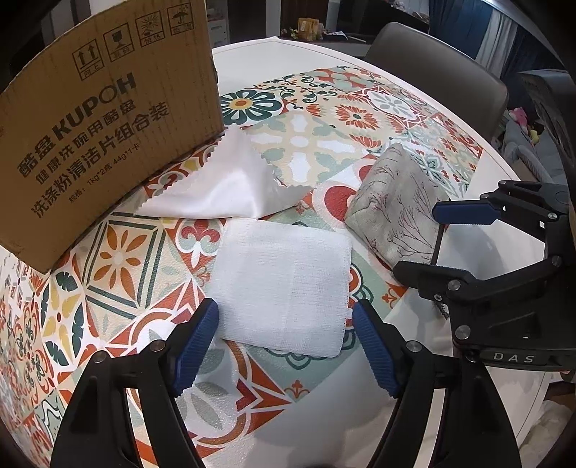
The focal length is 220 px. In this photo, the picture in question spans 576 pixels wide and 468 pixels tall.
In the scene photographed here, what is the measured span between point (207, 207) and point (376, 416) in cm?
17.2

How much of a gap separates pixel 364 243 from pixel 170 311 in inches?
5.27

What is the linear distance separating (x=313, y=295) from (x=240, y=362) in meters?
0.057

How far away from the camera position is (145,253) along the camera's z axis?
0.134 meters

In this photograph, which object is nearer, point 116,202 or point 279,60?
point 116,202

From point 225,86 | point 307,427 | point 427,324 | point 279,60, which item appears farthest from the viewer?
point 279,60

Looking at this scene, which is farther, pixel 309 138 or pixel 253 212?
pixel 309 138

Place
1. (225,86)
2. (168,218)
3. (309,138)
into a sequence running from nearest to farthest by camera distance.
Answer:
(168,218) < (309,138) < (225,86)

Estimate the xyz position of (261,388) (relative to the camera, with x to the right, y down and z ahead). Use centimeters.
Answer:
(-1.3, 7.9, 10.3)

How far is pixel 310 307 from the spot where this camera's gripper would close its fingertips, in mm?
18

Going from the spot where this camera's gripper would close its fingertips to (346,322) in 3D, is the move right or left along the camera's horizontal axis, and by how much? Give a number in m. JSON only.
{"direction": "right", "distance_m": 0.035}

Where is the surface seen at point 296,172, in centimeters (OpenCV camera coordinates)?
(0.9, -5.7, 16.8)

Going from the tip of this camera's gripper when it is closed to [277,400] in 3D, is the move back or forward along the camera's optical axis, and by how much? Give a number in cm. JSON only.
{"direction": "back", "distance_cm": 3.0}

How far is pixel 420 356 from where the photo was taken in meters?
0.064

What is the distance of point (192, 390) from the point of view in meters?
0.099

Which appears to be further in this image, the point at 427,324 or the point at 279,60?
the point at 279,60

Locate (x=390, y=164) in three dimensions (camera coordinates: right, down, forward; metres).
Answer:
(0.074, -0.057, 0.137)

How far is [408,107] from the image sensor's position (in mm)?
246

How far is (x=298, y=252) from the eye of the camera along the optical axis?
13.3 centimetres

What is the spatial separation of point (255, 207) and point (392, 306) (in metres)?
0.110

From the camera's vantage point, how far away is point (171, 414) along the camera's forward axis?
0.043m

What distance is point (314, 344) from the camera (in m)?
0.113

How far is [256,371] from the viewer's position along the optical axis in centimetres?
10.7

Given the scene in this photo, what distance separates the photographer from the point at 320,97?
231mm

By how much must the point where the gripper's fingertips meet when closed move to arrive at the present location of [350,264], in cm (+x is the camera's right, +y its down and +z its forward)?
(4.2, -2.3, 0.6)

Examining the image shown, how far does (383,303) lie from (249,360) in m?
0.088

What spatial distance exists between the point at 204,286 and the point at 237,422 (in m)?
0.085
